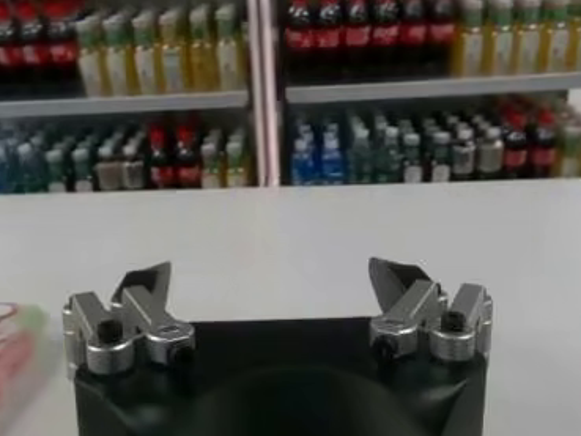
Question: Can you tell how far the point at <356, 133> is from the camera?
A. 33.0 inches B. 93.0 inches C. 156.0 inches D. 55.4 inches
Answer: D

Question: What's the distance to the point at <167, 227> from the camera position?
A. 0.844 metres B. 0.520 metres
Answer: B

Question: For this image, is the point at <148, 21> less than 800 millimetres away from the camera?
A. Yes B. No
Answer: B

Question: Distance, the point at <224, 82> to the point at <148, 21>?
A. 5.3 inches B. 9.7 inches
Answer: B

